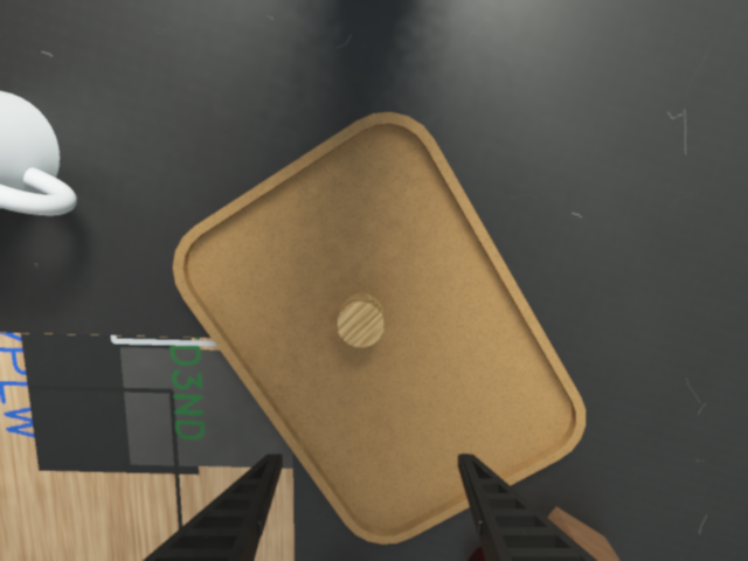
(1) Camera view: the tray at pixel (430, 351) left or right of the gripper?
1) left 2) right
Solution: 2
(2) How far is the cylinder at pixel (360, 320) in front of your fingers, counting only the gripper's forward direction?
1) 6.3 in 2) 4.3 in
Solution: 2
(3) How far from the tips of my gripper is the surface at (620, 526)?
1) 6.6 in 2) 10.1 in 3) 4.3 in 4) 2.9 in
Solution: 2
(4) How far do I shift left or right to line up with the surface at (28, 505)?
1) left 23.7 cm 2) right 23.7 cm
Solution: 1
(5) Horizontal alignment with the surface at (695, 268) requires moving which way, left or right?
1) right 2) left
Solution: 1
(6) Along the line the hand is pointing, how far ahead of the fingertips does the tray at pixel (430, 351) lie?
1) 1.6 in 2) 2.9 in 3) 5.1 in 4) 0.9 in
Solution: 3
